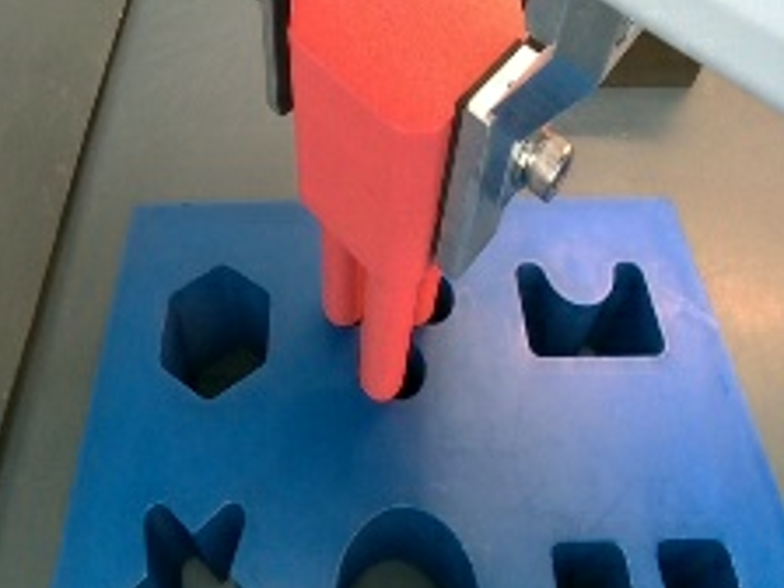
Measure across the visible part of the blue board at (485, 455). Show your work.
Actual span ~ 22.3 cm
Opposite edges: (85, 455), (761, 455)
Span in the image = 761 - 85 = 676 px
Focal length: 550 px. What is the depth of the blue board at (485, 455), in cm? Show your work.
Depth = focal length * actual span / span in the image = 550 * 22.3 / 676 = 18.1 cm
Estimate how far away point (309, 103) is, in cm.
13.1
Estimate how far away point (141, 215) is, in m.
0.226
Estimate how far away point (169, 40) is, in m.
0.359
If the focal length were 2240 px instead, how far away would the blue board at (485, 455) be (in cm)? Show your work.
Depth = focal length * actual span / span in the image = 2240 * 22.3 / 676 = 73.9 cm
